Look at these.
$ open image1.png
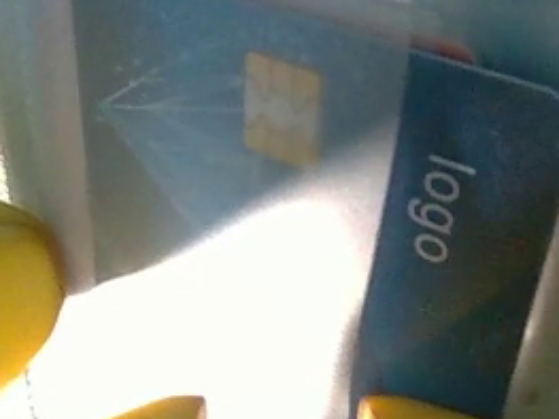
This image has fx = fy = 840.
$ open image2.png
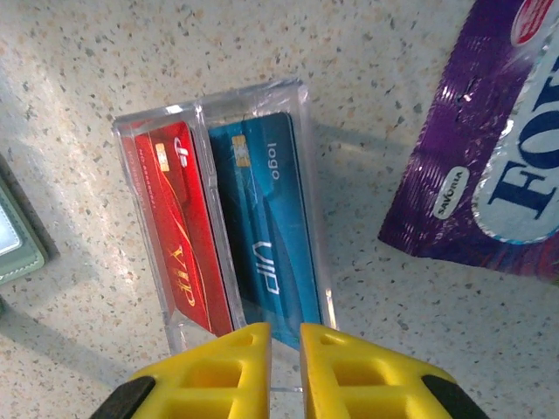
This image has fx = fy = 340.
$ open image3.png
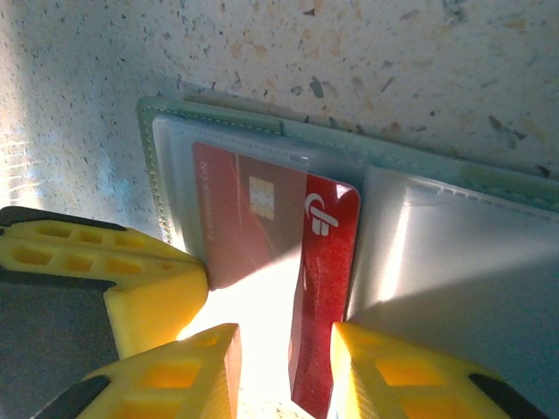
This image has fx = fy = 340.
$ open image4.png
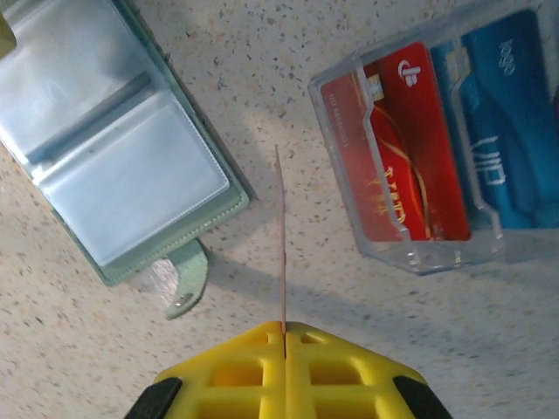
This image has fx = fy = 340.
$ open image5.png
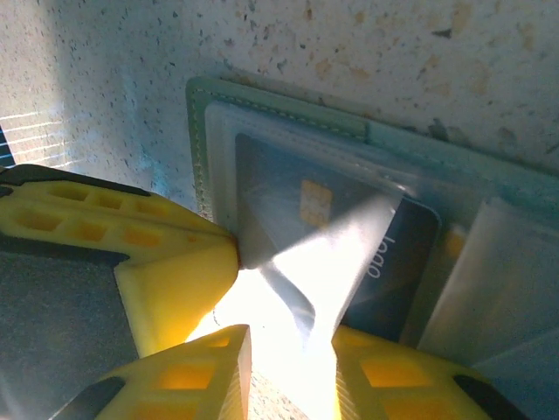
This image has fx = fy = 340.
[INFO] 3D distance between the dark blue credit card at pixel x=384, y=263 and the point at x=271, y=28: 0.058 meters
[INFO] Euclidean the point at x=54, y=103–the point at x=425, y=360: 0.260 meters
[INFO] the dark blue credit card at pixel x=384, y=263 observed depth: 0.070 meters
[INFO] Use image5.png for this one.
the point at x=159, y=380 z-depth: 0.066 meters
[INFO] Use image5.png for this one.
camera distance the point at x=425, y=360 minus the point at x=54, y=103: -0.157 meters
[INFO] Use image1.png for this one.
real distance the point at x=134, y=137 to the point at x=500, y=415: 0.050 meters
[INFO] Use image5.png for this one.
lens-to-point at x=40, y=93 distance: 0.240 meters
